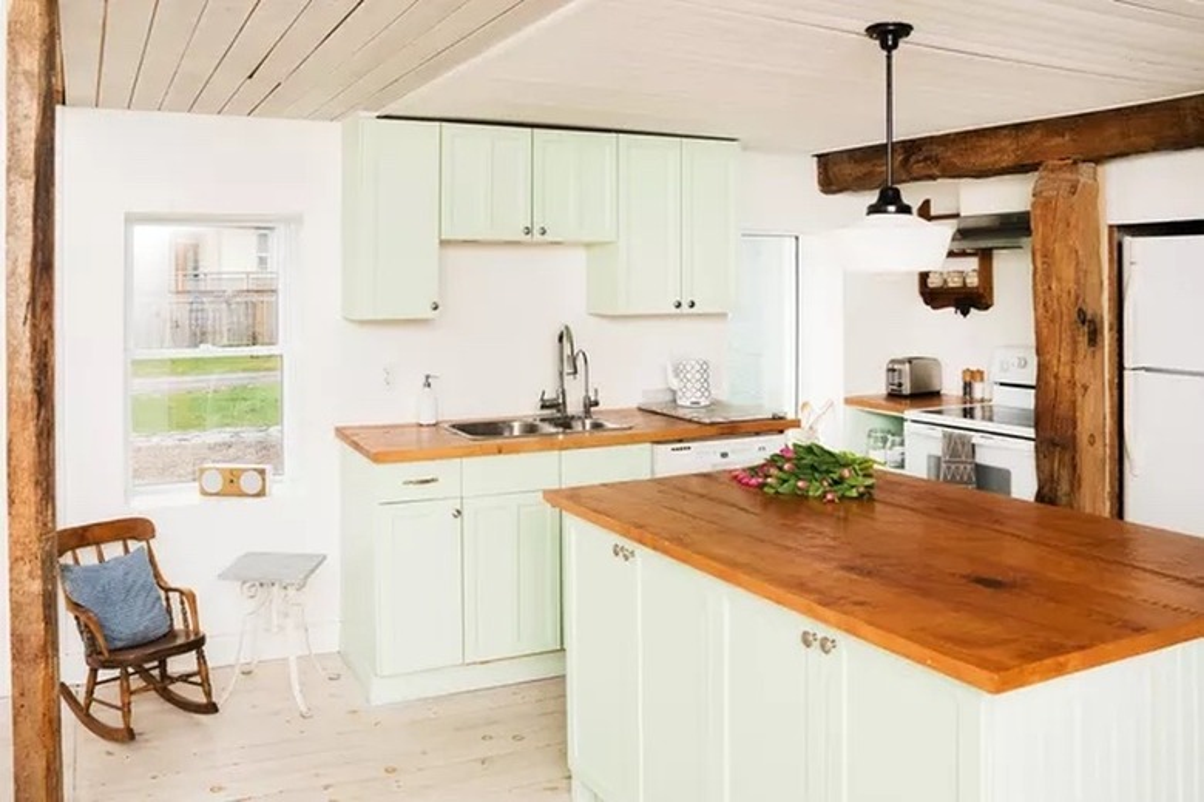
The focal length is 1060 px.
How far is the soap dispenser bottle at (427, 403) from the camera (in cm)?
461.3
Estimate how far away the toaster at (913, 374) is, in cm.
592.6
